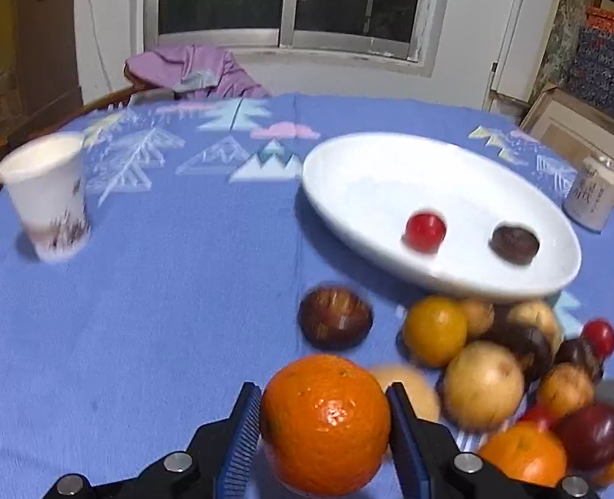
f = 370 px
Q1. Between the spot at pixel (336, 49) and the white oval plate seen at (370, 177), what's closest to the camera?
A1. The white oval plate seen at (370, 177).

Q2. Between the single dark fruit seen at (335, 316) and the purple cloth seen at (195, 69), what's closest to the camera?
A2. The single dark fruit.

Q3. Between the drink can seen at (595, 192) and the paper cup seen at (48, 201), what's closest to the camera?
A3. The paper cup.

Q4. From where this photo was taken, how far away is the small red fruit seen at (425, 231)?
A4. About 25.8 centimeters.

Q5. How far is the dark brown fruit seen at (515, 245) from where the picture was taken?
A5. About 26.4 centimeters.

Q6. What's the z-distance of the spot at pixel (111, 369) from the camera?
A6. About 18.0 centimeters.

